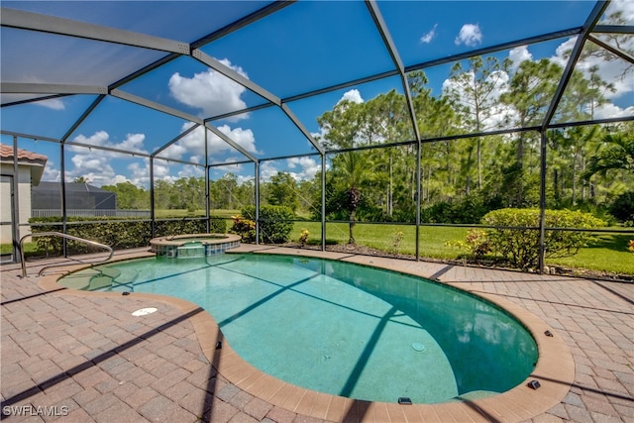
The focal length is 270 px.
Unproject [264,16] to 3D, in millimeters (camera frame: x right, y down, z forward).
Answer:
(-769, -2833, 3980)

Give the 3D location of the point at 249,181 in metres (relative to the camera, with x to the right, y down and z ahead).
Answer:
(-3.36, -1.47, 13.56)

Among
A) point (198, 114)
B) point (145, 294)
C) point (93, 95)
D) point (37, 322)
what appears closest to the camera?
point (37, 322)

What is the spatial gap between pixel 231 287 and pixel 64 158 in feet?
21.0

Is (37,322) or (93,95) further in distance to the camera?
(93,95)

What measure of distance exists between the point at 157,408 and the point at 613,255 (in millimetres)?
13920

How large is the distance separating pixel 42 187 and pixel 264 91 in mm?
7263

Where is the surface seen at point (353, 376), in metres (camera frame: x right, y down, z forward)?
(0.40, 1.85, 3.06)

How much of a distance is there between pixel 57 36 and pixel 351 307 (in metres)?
5.96

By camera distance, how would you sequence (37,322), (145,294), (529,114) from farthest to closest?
(529,114), (145,294), (37,322)

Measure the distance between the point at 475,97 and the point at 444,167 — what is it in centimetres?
608

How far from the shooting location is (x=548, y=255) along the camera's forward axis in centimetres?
678

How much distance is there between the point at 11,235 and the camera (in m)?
6.95

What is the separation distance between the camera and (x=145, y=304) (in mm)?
4250

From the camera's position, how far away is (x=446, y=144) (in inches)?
711

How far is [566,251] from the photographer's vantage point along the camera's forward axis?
22.0 ft

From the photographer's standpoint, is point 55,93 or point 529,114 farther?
point 529,114

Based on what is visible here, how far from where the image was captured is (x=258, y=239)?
1074cm

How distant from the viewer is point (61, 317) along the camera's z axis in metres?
3.72

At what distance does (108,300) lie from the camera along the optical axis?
4.38 meters

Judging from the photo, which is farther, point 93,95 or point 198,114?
point 198,114

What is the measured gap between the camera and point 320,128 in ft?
73.4

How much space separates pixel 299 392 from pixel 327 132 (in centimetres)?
2134
